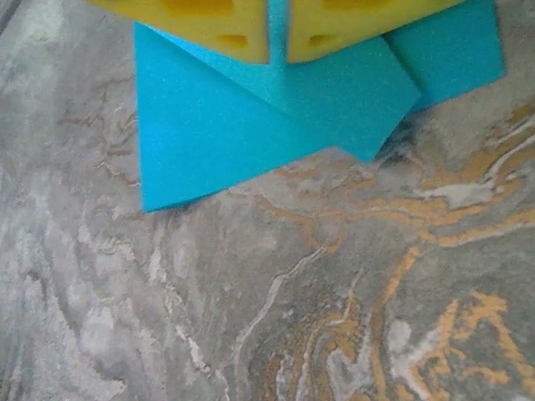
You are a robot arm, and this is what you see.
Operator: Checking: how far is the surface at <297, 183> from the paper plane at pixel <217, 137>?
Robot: 3.0cm
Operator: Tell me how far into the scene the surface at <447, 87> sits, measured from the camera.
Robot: 6.6cm
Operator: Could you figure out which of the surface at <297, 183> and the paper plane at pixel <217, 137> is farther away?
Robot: the paper plane at pixel <217, 137>
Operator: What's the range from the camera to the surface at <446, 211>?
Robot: 6.1cm
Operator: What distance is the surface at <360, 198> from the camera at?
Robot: 7.4cm
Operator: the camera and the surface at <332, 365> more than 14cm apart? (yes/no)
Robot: no
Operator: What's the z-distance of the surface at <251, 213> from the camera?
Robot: 9.4cm
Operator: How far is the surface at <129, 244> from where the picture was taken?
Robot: 13.6cm
